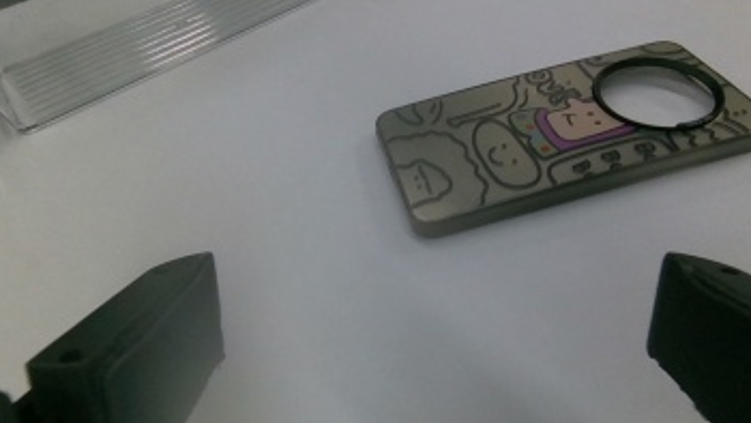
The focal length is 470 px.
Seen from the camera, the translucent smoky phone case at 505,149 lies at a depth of 8.0 inches.
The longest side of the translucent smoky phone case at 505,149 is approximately 6.3 inches.
